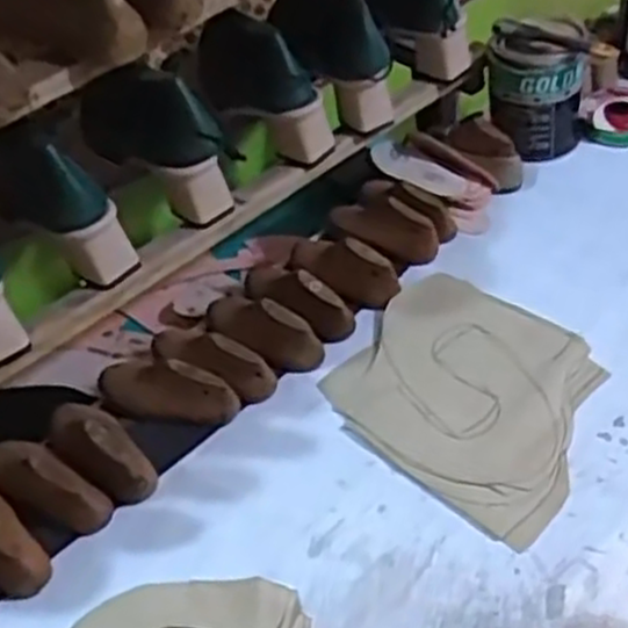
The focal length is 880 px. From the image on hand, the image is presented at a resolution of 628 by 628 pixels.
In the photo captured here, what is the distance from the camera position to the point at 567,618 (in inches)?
24.73

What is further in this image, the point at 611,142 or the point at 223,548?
the point at 611,142

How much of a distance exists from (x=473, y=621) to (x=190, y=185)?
470 millimetres

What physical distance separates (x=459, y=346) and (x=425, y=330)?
0.04 meters

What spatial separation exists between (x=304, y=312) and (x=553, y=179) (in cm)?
36.1

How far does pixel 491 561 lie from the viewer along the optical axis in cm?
68.2

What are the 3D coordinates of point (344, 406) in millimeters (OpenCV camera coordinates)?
(30, 88, 826)

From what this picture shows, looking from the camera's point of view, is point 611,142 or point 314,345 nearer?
point 314,345

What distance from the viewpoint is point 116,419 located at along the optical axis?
85.0 centimetres

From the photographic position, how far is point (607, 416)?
0.76 m

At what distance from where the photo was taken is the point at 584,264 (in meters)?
0.91

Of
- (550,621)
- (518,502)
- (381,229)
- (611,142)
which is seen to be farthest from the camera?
(611,142)

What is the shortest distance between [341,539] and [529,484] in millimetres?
165

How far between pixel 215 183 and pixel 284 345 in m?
0.16

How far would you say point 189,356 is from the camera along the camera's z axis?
2.863 feet

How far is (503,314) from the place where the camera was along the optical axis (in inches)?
34.30

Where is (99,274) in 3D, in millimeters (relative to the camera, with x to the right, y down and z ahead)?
(-182, -31, 825)

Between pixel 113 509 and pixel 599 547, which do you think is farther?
pixel 113 509

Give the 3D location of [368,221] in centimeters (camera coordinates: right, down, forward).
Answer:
(6.2, -9.7, 95.7)

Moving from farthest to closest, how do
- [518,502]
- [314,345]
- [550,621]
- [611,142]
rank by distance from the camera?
[611,142] → [314,345] → [518,502] → [550,621]

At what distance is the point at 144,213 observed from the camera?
1285 millimetres

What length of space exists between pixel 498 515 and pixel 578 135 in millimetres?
548

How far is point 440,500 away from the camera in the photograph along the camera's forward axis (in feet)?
2.39
